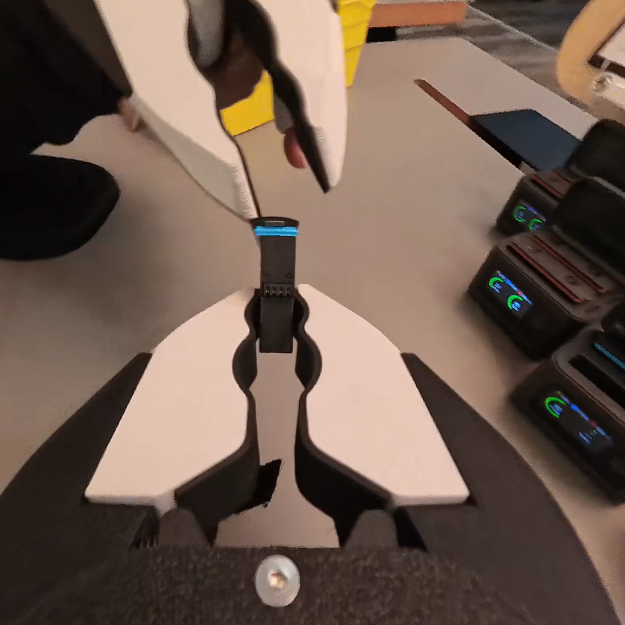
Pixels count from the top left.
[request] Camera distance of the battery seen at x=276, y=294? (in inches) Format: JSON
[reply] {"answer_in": 4.4}
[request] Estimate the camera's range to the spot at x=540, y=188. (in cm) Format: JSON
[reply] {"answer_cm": 32.0}
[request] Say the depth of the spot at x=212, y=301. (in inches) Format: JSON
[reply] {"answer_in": 11.0}
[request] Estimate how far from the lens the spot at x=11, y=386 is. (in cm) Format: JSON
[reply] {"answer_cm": 22.0}
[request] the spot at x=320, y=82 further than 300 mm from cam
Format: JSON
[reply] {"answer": false}
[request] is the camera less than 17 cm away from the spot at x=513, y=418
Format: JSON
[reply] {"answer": false}
